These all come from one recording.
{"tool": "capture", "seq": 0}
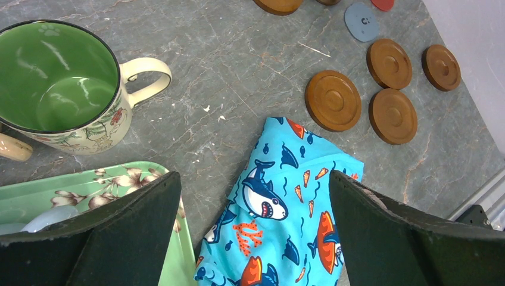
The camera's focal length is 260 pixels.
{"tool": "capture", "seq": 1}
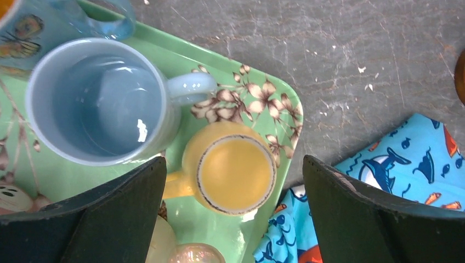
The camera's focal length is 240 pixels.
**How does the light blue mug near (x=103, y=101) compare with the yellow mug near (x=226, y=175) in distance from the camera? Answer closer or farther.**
Farther

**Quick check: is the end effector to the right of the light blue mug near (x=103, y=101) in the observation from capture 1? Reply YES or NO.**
YES

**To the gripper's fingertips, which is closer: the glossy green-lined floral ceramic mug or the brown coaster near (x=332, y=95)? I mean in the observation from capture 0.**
The glossy green-lined floral ceramic mug

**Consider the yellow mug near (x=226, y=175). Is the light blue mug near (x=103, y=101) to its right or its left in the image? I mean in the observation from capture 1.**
Left

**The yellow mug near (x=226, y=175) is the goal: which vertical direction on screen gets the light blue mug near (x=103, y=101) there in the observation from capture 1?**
Down

